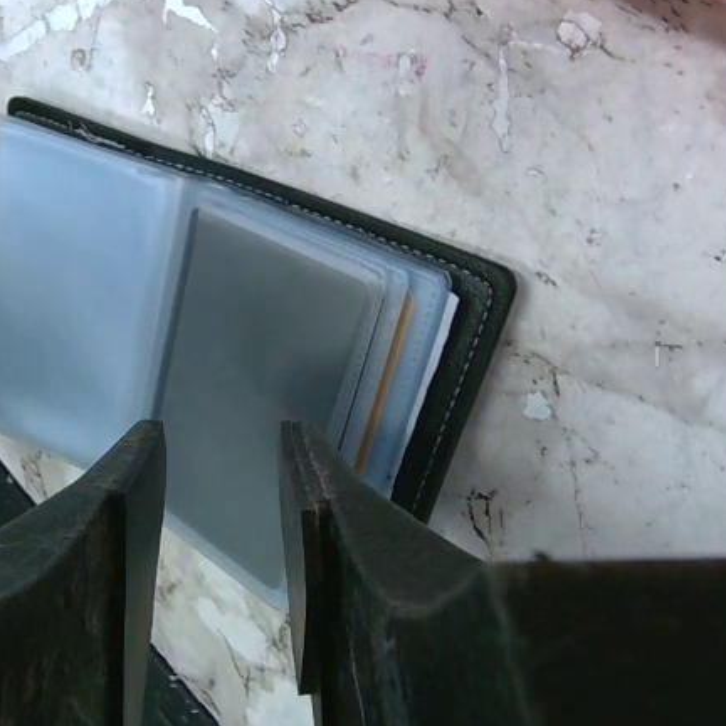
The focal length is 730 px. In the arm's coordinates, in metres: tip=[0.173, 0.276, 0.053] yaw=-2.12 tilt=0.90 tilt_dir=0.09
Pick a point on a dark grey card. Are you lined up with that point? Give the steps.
Dark grey card: at (278, 323)
Going straight down, the gripper lands at: (296, 404)
Gap right in the picture ≈ -0.004 m
Gap up in the picture ≈ 0.018 m
Picture right, in the arm's axes = (cos(yaw), sin(yaw)) = (cos(-2.12), sin(-2.12)) = (-0.522, -0.853)
Picture up, in the arm's axes = (-sin(yaw), cos(yaw)) = (0.853, -0.522)
Move = gap right × picture right + gap up × picture up = -0.004 × (-0.522, -0.853) + 0.018 × (0.853, -0.522) = (0.017, -0.006) m
Goal = tip + move = (0.173, 0.276) + (0.017, -0.006) = (0.190, 0.270) m
Length of the move = √(0.017² + (-0.006)²) = 0.018 m
Lined up (within 0.02 m)? 0.018 < 0.02, so yes
